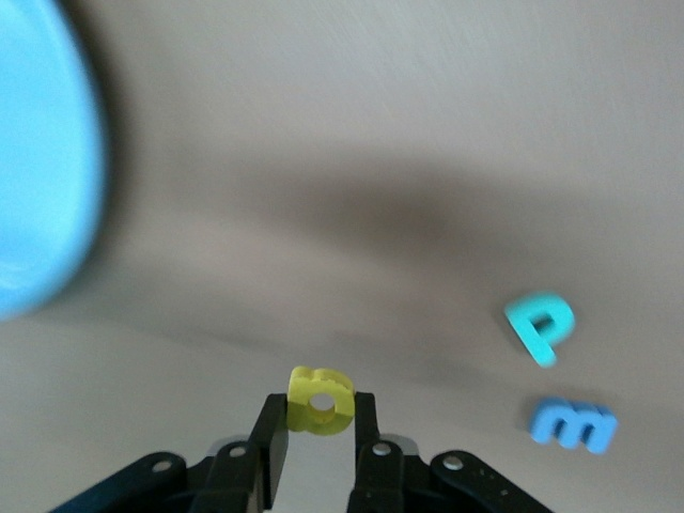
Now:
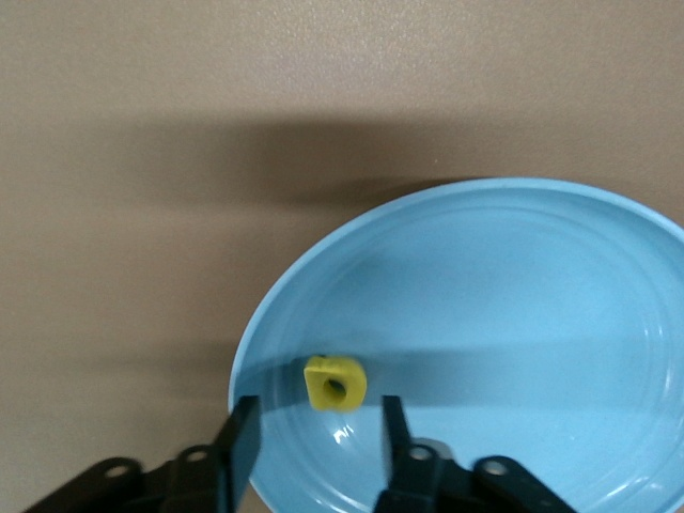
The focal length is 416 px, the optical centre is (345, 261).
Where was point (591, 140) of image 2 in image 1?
out of view
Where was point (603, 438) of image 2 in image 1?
[53, 198]
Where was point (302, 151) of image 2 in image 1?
out of view
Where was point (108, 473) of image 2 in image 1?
on the gripper
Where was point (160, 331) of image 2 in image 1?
out of view
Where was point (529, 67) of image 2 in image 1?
out of view
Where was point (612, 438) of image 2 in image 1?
[59, 199]
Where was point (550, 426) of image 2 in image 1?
[8, 173]
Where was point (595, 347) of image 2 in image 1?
[26, 84]
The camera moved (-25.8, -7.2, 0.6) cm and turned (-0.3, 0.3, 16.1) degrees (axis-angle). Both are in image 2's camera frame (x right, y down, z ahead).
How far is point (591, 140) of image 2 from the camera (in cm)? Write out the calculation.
Match in image 1: out of view, so can't triangulate
Depth by eye ~ 14.4 cm
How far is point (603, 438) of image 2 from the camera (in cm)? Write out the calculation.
Match in image 1: (53, 198)
Lens distortion: small
Without the rotation = (53, 198) rotated by (0.3, -0.3, -16.1) degrees = (43, 280)
Disparity in x = 43 - 603 = -560 px
Pixels from centre = 43 - 345 = -302 px
Depth = (focal length * move right - pixels from centre * move ahead) / disparity = (416 * (-25.8) - (-302) * 0.6) / (-560) = (-10732.8 - (-181.2)) / (-560) = -10551.6 / (-560) = 18.8 cm
